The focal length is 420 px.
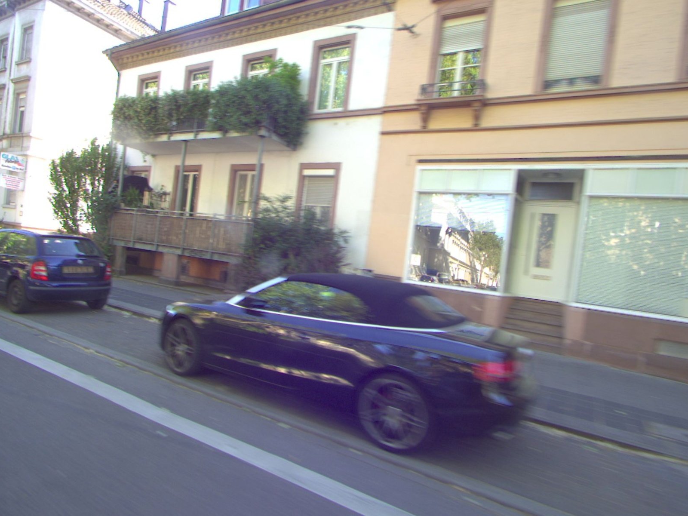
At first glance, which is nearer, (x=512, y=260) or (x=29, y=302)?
(x=29, y=302)

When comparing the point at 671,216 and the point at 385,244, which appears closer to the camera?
the point at 671,216

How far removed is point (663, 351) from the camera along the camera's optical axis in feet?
26.1

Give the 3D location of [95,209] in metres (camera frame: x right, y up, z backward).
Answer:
(-8.13, 1.54, -13.45)

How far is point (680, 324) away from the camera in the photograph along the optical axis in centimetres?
781

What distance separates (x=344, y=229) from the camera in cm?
1119

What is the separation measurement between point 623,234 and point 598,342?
2.02m

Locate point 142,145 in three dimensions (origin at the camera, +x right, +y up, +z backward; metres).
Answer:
(-6.63, 3.54, -13.66)

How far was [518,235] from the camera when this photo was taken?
10087 millimetres

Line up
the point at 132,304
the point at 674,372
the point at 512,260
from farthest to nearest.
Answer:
the point at 512,260
the point at 132,304
the point at 674,372

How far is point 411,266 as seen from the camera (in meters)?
10.4

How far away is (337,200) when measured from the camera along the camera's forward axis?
11.3 m

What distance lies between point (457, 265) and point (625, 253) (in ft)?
11.3

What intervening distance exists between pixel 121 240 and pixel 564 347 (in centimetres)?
1278

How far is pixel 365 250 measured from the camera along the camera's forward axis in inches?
428

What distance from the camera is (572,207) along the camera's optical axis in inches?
382

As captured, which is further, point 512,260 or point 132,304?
point 512,260

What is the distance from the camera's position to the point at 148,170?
15.3 m

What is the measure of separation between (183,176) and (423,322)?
34.7ft

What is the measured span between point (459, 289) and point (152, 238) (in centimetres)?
905

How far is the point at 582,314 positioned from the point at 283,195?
790 cm

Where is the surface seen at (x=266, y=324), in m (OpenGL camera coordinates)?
(-0.81, -0.66, -4.36)

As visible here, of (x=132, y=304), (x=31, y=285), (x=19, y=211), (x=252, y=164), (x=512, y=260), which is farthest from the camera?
(x=19, y=211)
